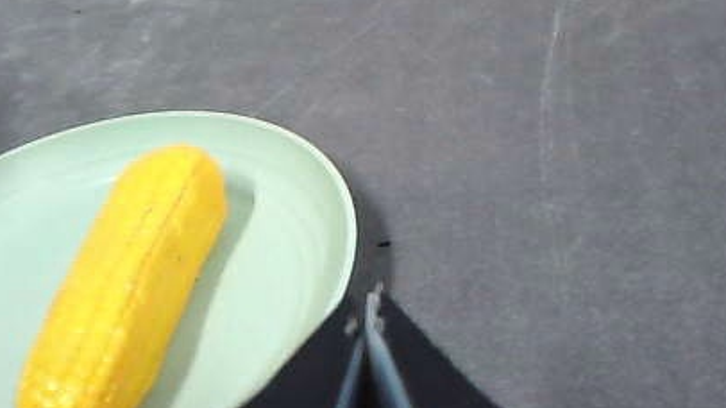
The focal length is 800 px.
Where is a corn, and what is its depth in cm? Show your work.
Location: (92, 367)
Endpoints: (64, 280), (173, 330)
Apparent size = √((173 - 64)² + (330 - 280)²) = 120 px
Actual size ≈ 3.9 cm
Depth = focal length × actual size / apparent size = 800 × 3.9 / 120 = 26.0 cm
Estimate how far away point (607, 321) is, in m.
0.269
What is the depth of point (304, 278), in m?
0.299
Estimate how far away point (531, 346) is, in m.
0.265
